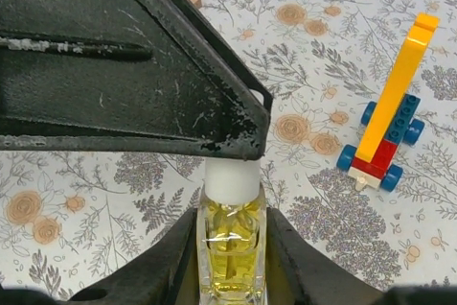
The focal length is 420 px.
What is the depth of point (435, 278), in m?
0.380
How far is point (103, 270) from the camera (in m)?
0.402
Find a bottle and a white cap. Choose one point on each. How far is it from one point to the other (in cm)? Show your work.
Bottle: pixel (232, 223), depth ≈ 11.8 cm
White cap: pixel (232, 175), depth ≈ 11.4 cm
Difference in the image plane ≈ 1.4 cm
Depth difference = 11.8 - 11.4 = 0.4 cm
Distance = √(difference in the image plane² + depth difference²) = √(1.4² + 0.4²) = 1.5 cm
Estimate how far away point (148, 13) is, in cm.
9.3
